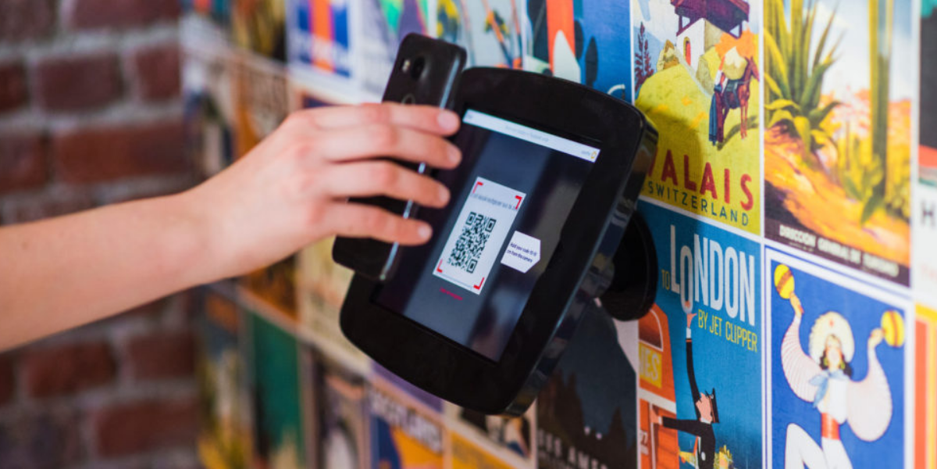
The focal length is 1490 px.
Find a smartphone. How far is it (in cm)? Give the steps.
Location: (404, 85)
Endpoints: (364, 275), (436, 41)
Size in pixels = √((436 - 364)² + (275 - 41)²) = 245 px
Actual size ≈ 15.6 cm
Distance = focal length × actual size / size in pixels = 1490 × 15.6 / 245 = 94.9 cm
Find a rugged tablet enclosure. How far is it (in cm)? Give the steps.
Location: (565, 273)
Endpoints: (447, 399), (627, 104)
Size in pixels = √((627 - 447)² + (399 - 104)²) = 346 px
Actual size ≈ 20.4 cm
Distance = focal length × actual size / size in pixels = 1490 × 20.4 / 346 = 87.8 cm
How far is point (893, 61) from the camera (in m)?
0.76
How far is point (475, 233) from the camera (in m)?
0.93
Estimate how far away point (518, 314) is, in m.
0.88
